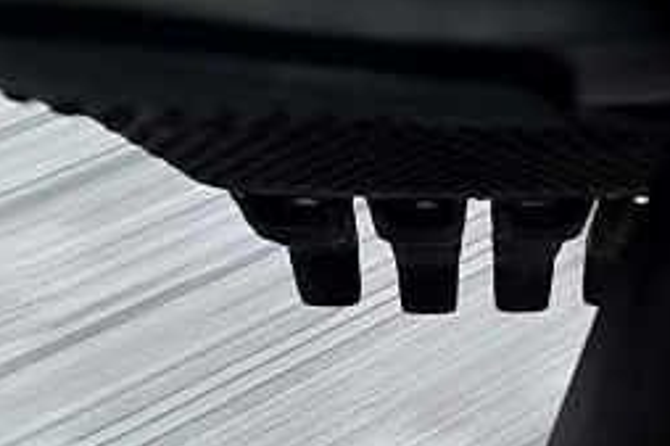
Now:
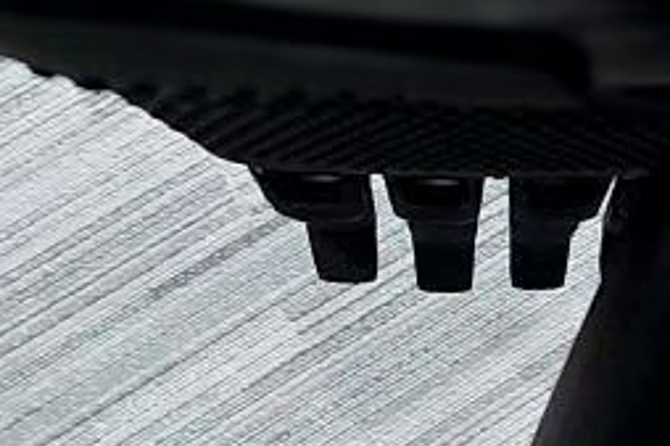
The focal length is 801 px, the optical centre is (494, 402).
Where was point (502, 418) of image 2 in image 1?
out of view
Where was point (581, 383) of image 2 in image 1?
on the gripper
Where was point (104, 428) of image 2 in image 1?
out of view
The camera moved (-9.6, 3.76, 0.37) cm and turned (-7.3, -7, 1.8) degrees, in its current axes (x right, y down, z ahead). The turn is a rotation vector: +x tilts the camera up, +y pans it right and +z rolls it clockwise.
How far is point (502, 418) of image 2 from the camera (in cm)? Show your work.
In image 1: out of view, so can't triangulate
Depth by eye ≈ 63.2 cm
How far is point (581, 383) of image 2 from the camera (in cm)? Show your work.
In image 1: it moves with the camera, so can't triangulate
Depth by eye ≈ 6.7 cm
